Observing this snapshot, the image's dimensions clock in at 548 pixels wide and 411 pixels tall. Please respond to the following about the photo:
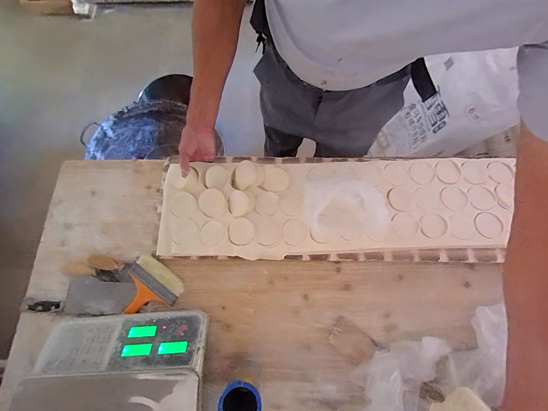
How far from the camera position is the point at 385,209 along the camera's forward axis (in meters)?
0.617

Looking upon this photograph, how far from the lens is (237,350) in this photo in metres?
0.558

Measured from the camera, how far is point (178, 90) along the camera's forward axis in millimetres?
1436

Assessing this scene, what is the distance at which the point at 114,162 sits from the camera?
0.723 meters

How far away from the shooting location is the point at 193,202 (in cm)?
61.5

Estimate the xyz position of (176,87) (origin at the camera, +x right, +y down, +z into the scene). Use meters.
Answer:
(-0.570, -0.693, 1.429)

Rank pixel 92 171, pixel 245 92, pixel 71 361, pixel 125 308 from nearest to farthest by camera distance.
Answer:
pixel 71 361
pixel 125 308
pixel 92 171
pixel 245 92

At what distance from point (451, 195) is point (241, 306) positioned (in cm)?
61.9

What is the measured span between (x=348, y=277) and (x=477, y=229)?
1.149ft

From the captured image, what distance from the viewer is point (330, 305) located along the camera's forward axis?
1.927 feet

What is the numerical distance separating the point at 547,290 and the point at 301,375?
462mm

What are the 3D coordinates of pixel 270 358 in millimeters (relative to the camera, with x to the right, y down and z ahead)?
(-9, 347, 549)

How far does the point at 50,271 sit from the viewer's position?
2.056ft

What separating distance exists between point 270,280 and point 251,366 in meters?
0.189

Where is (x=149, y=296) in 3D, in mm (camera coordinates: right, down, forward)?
(-305, 224, 595)

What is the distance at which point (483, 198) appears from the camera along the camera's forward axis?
64.4 centimetres

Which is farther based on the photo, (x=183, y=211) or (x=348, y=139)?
(x=348, y=139)

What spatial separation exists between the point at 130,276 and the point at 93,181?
0.316m

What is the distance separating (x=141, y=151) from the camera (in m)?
1.163

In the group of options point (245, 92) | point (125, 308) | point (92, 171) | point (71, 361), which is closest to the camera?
point (71, 361)

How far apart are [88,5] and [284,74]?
2475mm

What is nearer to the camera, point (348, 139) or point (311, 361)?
point (311, 361)

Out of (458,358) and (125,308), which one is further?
(125,308)
